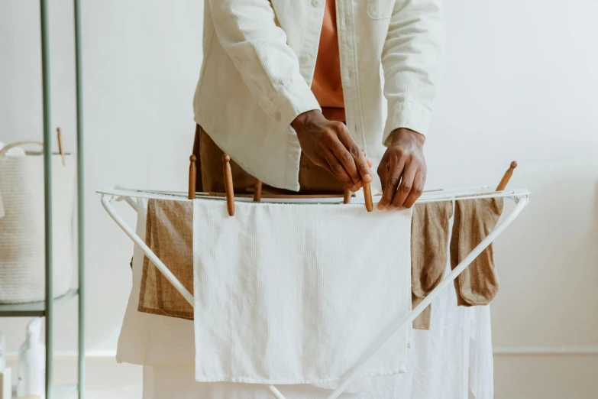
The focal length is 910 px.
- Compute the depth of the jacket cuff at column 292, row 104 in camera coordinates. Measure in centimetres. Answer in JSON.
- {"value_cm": 166.5}
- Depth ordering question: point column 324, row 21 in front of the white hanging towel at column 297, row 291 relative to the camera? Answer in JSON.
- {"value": false}
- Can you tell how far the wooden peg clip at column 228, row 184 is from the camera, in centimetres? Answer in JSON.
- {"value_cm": 161.8}
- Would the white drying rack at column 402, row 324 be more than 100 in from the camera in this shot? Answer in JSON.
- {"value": false}
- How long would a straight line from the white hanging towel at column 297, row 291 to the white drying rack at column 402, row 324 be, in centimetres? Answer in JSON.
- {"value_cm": 20.7}
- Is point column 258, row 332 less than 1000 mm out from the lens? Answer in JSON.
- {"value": false}
